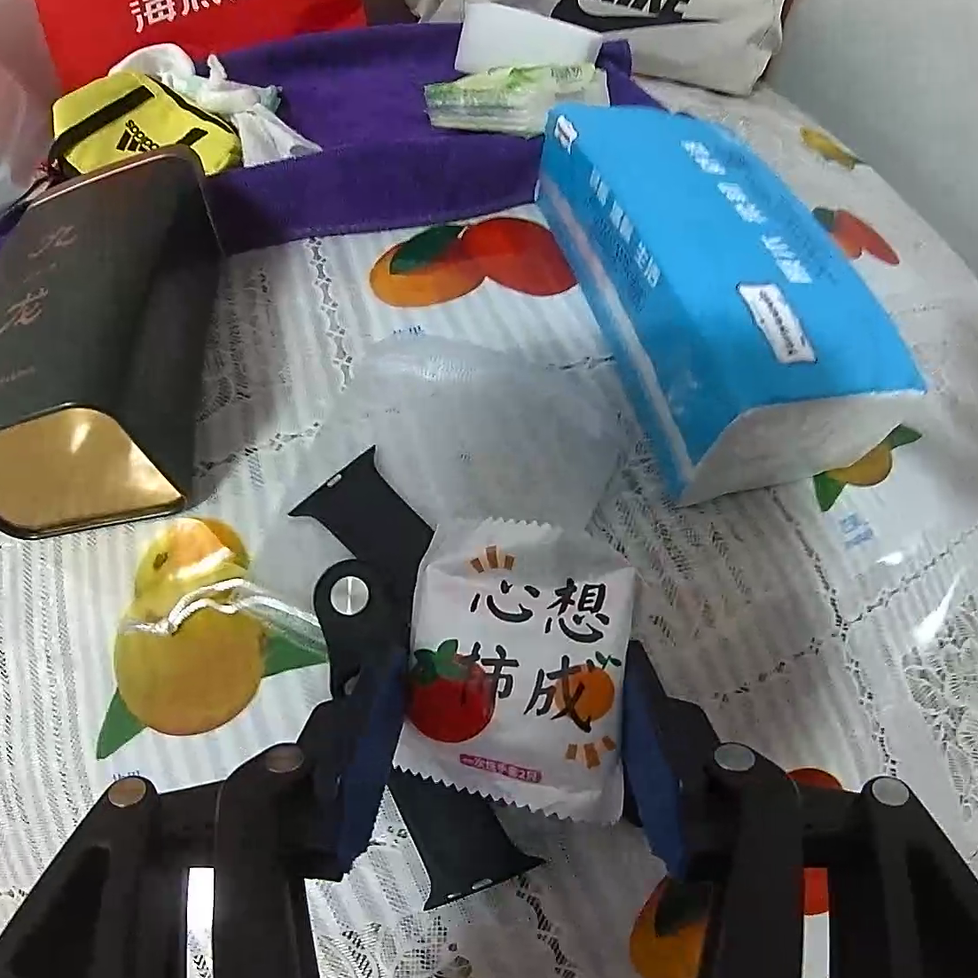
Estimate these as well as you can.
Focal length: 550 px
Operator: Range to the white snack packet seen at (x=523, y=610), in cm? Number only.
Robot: 11.4
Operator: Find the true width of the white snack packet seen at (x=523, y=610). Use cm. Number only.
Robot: 4.6
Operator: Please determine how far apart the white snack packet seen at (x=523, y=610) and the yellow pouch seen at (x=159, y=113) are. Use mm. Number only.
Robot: 286
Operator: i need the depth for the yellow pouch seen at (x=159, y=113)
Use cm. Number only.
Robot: 17.1
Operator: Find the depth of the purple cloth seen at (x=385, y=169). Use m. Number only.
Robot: 0.180
